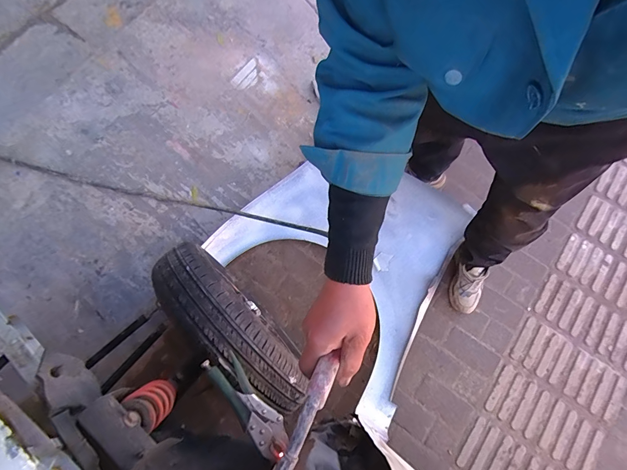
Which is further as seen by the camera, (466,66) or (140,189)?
(140,189)

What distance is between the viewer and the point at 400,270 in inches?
49.04

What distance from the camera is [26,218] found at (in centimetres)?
113.3

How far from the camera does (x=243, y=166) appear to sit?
1322 millimetres

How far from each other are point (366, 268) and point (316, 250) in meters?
0.85

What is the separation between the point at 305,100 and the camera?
55.77 inches

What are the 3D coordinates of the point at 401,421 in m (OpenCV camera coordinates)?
(0.289, 0.615, 1.119)

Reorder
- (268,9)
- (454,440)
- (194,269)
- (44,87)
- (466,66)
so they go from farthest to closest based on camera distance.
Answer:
(268,9)
(44,87)
(454,440)
(194,269)
(466,66)

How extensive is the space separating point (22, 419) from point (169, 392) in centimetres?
51.6

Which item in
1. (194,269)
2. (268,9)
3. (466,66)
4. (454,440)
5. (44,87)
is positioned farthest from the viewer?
(268,9)

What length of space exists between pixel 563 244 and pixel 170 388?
144.8 cm

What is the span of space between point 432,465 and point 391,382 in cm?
28.9

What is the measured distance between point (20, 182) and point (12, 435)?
123.0 centimetres

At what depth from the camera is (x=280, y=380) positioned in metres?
0.73

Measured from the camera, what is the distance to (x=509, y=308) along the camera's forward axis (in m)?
1.25

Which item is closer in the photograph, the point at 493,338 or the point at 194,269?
the point at 194,269

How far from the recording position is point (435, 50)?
281 millimetres

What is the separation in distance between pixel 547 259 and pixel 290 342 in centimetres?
103.2

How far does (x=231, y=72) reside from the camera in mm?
1359

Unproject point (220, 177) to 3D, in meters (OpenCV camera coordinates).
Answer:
(-0.356, -0.220, 1.298)

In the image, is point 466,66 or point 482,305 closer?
point 466,66

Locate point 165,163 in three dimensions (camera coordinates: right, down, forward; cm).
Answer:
(-55.0, -26.4, 126.0)

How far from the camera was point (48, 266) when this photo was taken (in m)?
1.13
